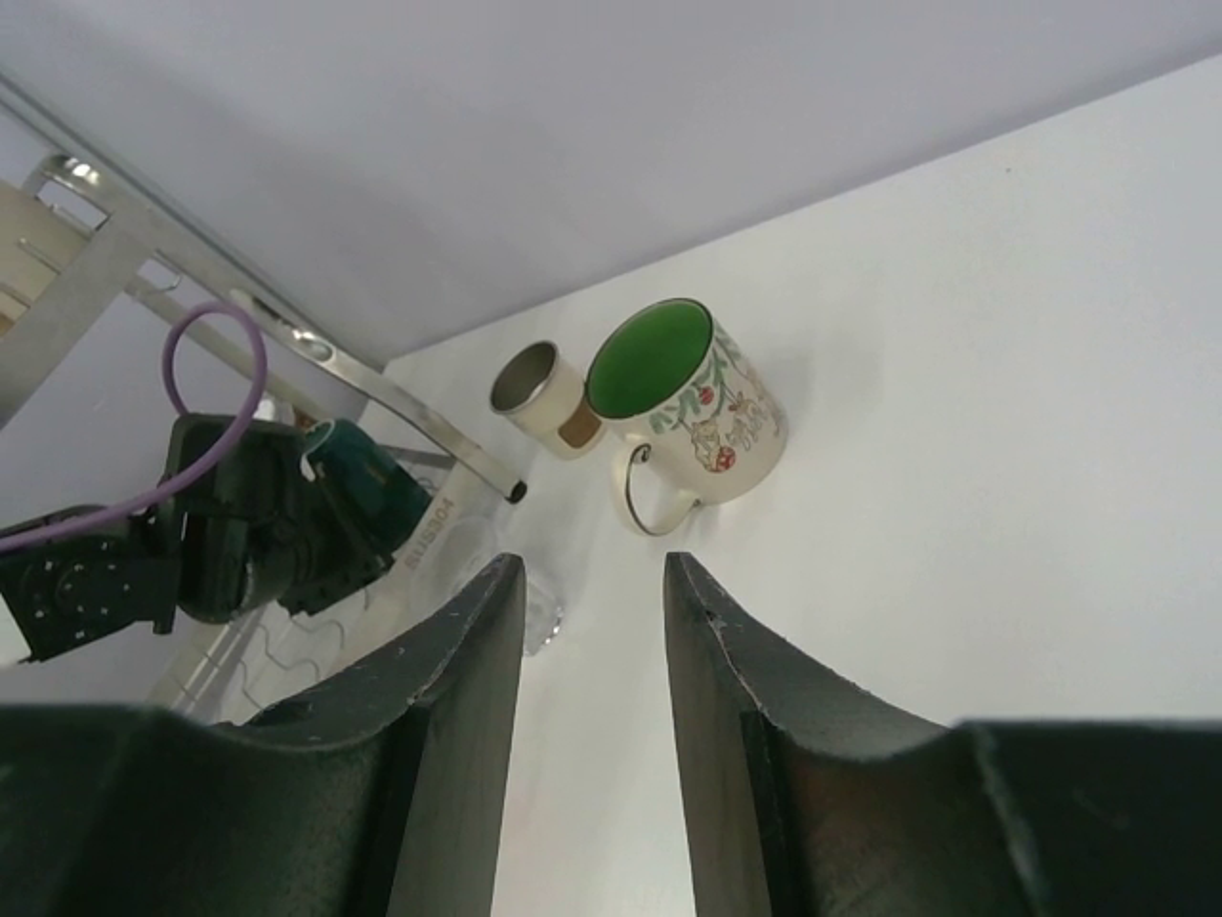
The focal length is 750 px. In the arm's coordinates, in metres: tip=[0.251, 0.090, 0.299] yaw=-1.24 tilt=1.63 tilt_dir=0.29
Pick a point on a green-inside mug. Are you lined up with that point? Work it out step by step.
Green-inside mug: pixel (694, 419)
Going straight down, the gripper lands at: (980, 889)
Gap right in the picture: about -0.064 m
Gap up in the picture: about 0.259 m
Picture right, in the arm's axes = (cos(yaw), sin(yaw)) = (cos(-1.24), sin(-1.24)) = (0.325, -0.946)
Picture up, in the arm's axes = (-sin(yaw), cos(yaw)) = (0.946, 0.325)
Move = gap right * picture right + gap up * picture up = -0.064 * (0.325, -0.946) + 0.259 * (0.946, 0.325) = (0.224, 0.145) m
Goal = tip + move = (0.251, 0.090) + (0.224, 0.145) = (0.475, 0.235) m
Length of the move = sqrt(0.224^2 + 0.145^2) = 0.267 m
Lined up (within 0.02 m)? 0.267 >= 0.02, so no
